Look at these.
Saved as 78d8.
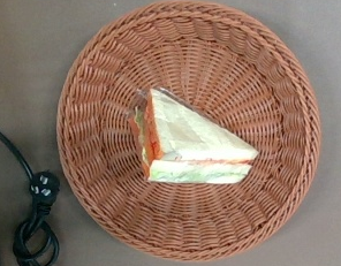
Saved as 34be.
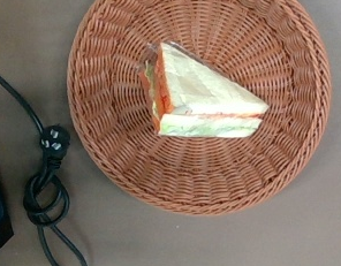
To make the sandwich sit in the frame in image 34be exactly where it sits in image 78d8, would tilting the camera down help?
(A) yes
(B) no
B
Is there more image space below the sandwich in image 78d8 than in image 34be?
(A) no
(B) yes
A
